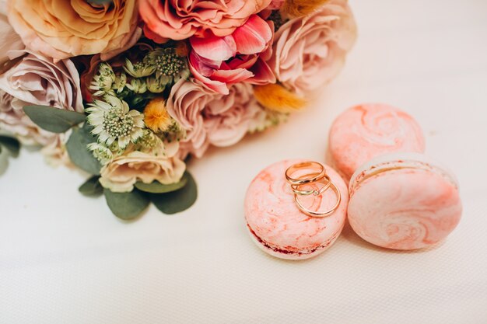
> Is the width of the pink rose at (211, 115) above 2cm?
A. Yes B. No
A. Yes
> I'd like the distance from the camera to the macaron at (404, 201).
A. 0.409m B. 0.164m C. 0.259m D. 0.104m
C. 0.259m
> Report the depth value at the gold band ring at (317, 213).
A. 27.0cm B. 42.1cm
A. 27.0cm
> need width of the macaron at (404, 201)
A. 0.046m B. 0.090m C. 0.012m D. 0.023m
A. 0.046m
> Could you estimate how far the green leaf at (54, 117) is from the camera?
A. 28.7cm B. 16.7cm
A. 28.7cm
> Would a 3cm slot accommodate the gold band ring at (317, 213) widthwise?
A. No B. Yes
B. Yes
